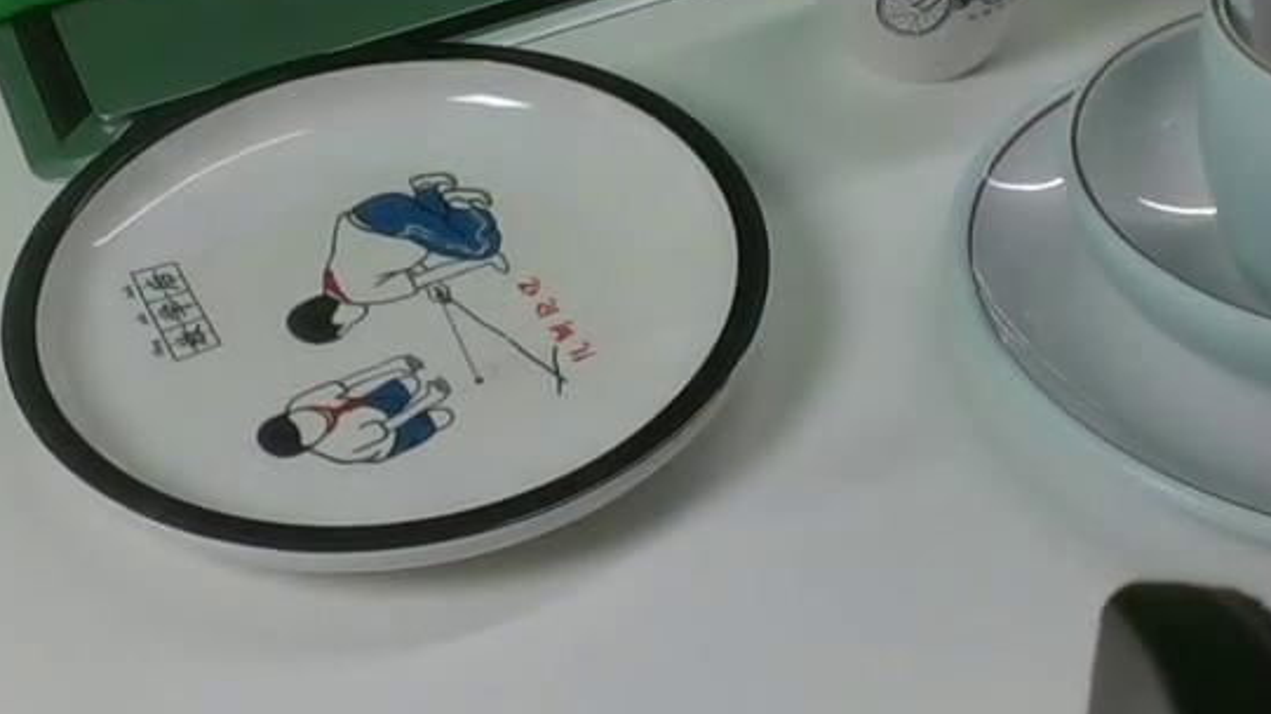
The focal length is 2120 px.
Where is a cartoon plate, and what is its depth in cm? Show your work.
Pixel: (391, 287)
Opposite edges: (7, 363), (766, 257)
Size in the image = √((766 − 7)² + (363 − 257)²) = 766 px
Real size ≈ 18.4 cm
Depth = focal length × real size / size in the image = 2120 × 18.4 / 766 = 50.9 cm
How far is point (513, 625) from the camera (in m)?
0.460
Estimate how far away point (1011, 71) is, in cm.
59.7
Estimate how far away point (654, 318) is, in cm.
51.8
